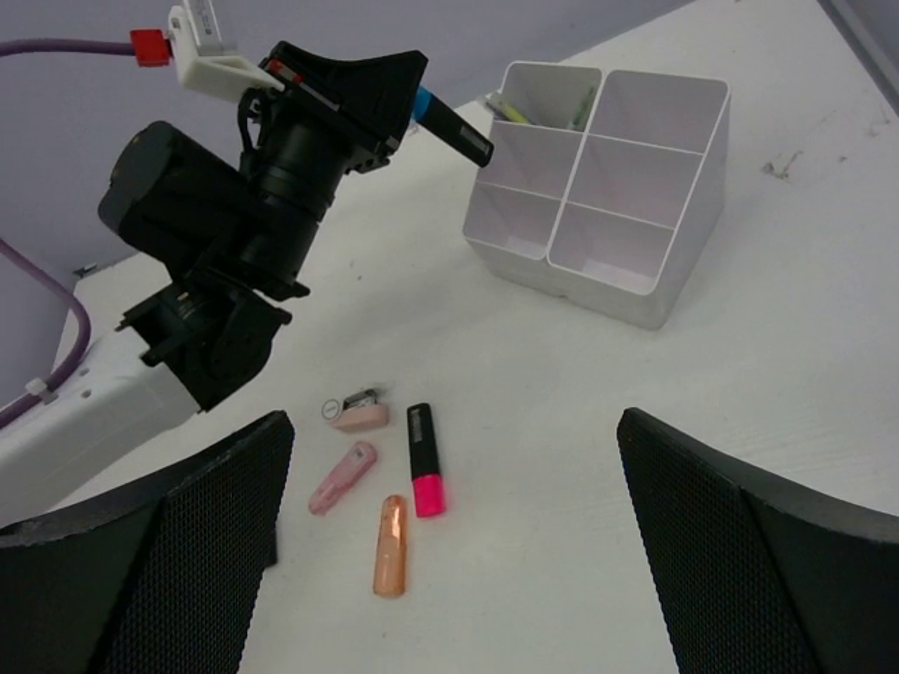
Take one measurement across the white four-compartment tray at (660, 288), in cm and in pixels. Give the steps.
Physical size ≈ 18.8 cm
Edges: (574, 301), (625, 71)
Size in pixels = √((625 - 574)² + (301 - 71)²) = 236 px
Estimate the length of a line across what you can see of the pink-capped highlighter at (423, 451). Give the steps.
Physical size ≈ 10.4 cm
Edges: (418, 405), (432, 516)
Size in pixels = √((432 - 418)² + (516 - 405)²) = 112 px
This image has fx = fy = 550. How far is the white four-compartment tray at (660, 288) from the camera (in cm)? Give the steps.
Depth = focal length × physical size / size in pixels = 550 × 18.8 / 236 = 43.8 cm
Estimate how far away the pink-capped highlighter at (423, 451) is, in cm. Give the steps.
Depth = focal length × physical size / size in pixels = 550 × 10.4 / 112 = 51.1 cm
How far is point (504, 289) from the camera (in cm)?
55.5
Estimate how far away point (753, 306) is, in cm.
44.6
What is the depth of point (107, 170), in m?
0.77
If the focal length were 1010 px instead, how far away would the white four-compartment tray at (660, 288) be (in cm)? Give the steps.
Depth = focal length × physical size / size in pixels = 1010 × 18.8 / 236 = 80.5 cm
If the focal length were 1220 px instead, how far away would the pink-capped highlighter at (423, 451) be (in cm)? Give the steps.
Depth = focal length × physical size / size in pixels = 1220 × 10.4 / 112 = 113.3 cm
